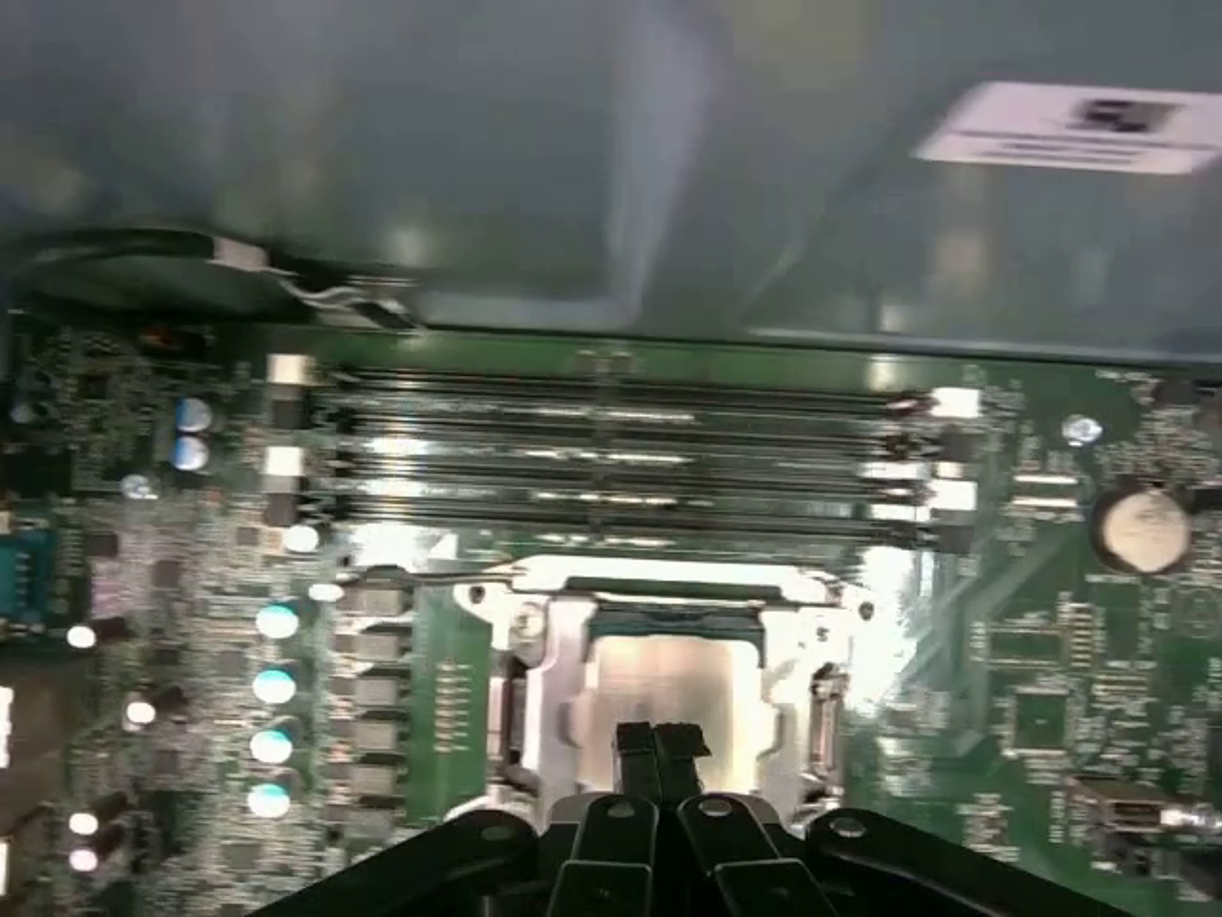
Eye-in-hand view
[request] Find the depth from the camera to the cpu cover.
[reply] About 18.1 centimeters.
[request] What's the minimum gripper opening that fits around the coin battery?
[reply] About 2.3 centimeters.
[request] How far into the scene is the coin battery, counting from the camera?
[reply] About 18.1 centimeters.
